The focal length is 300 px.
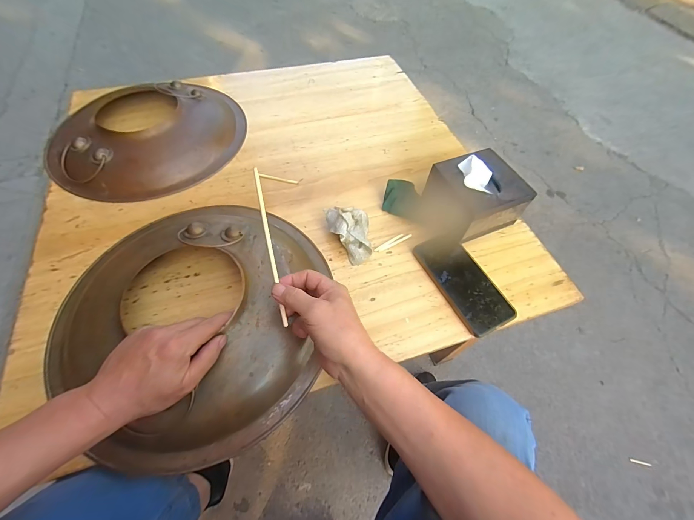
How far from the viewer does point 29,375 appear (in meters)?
0.365

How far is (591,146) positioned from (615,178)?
22.3 cm

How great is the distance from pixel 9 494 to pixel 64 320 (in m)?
0.233

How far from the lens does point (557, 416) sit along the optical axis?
0.806m

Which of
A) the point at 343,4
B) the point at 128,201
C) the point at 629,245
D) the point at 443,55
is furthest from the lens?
the point at 343,4

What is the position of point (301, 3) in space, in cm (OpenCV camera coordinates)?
(-32.6, -184.1, 214.9)

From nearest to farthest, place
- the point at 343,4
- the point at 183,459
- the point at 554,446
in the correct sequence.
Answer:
the point at 183,459
the point at 554,446
the point at 343,4

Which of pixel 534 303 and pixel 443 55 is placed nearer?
pixel 534 303

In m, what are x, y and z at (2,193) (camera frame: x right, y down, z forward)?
(-1.257, -0.243, 1.095)

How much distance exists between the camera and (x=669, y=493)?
731 millimetres

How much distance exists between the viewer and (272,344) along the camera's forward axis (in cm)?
36.6

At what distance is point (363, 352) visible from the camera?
0.959 feet

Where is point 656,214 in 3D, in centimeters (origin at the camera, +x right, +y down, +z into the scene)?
(125.1, -18.3, 121.1)

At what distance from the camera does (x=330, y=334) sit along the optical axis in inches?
11.53

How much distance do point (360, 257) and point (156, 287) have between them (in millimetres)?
301

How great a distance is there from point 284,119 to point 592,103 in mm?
1920

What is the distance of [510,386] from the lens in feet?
2.790

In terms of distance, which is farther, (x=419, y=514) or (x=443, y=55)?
(x=443, y=55)

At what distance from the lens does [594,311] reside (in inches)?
39.31

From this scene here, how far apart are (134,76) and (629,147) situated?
2.447 metres

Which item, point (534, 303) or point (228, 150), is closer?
point (534, 303)

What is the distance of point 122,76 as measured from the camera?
1.504 metres

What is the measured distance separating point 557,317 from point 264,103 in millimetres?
1040
